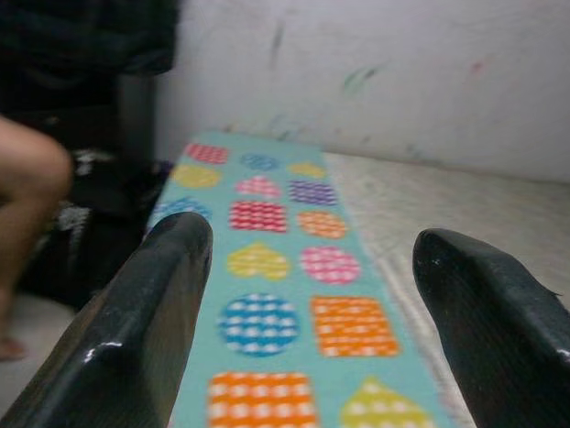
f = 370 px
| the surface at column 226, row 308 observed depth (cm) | 63 |
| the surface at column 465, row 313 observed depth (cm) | 8 |
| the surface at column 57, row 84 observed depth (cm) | 92 |
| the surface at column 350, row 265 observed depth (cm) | 80 |
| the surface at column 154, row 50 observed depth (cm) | 94 |
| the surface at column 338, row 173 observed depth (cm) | 125 |
